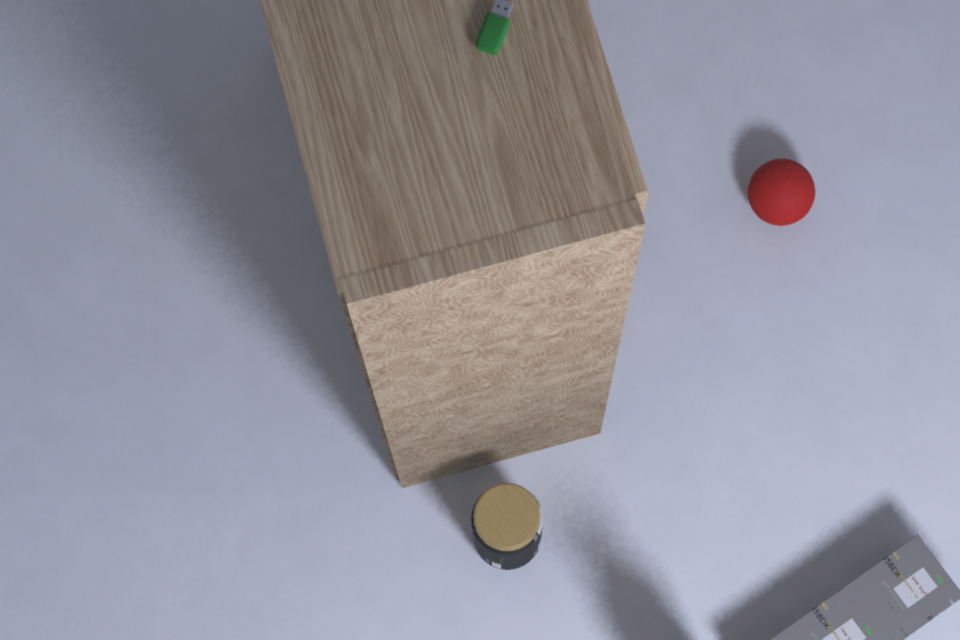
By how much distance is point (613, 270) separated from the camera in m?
1.355

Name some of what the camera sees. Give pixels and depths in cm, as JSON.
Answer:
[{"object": "jar", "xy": [507, 526], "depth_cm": 175.9}]

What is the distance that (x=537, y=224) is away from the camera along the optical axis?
1269mm

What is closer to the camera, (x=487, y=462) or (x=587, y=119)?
(x=587, y=119)

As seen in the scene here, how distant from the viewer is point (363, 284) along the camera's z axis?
1260 mm

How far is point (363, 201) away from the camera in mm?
1275

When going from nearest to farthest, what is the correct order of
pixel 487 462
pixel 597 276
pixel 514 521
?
pixel 597 276
pixel 514 521
pixel 487 462

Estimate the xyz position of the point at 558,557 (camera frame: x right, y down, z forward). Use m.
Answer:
(0.075, 0.228, 1.875)

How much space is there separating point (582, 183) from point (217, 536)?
750 mm

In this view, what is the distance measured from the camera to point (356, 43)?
1305mm

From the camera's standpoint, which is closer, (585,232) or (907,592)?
(585,232)

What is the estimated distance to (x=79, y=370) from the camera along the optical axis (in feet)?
6.336

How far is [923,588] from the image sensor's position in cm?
179.3

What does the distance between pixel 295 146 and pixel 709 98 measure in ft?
1.397

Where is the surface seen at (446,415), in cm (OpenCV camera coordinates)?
(-2.8, 8.0, 164.5)

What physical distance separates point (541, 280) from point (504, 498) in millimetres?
476

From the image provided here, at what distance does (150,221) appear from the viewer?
6.466 ft

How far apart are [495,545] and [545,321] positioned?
37.9 cm
